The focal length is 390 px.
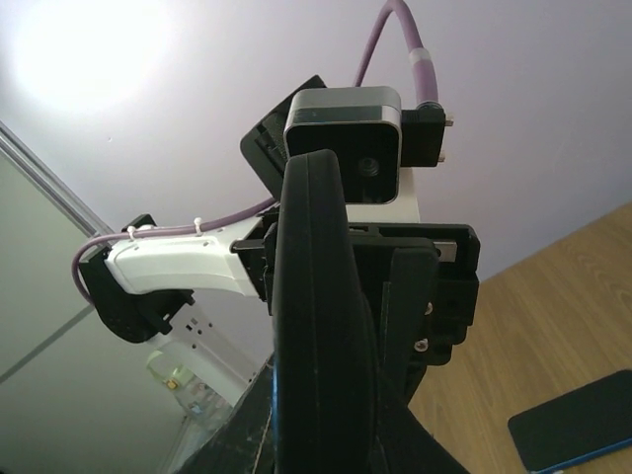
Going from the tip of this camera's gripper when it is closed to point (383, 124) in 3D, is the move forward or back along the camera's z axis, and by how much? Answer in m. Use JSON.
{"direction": "forward", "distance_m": 0.039}

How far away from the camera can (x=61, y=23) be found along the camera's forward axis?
0.633 meters

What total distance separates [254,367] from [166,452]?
29.57 inches

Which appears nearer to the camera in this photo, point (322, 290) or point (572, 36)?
point (322, 290)

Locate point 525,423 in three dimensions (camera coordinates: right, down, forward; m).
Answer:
(0.239, 0.211, 0.438)

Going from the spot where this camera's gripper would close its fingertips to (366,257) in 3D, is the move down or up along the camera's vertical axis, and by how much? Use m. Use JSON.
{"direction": "up", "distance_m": 0.025}

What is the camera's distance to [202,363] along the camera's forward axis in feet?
1.532

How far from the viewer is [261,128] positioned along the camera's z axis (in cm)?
24.5

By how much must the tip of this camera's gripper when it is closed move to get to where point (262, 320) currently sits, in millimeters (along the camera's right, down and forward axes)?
(-123, 148, 761)

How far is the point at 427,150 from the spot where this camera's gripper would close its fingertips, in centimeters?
9.4

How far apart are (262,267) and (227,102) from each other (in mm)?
455

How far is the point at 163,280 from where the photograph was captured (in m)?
0.383

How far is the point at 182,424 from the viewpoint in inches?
40.71

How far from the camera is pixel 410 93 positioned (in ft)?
2.056

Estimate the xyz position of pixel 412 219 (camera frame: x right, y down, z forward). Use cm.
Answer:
(5.3, -1.1, 21.7)

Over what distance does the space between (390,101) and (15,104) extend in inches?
32.74

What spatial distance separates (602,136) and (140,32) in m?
0.776

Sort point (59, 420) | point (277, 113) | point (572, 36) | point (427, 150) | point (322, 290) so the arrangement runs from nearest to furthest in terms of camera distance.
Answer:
point (322, 290) → point (427, 150) → point (277, 113) → point (572, 36) → point (59, 420)

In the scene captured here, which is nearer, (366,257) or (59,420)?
(366,257)

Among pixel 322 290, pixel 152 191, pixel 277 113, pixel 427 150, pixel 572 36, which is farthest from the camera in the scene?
pixel 152 191

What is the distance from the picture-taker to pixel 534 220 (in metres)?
0.693

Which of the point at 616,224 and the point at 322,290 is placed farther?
the point at 616,224

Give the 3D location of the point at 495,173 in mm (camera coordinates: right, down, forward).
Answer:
(308, -113, 667)

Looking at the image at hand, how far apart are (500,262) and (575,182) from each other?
0.613ft

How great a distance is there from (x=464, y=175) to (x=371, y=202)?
569mm

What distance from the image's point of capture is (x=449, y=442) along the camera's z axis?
0.487 metres

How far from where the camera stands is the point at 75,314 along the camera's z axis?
90.1 cm
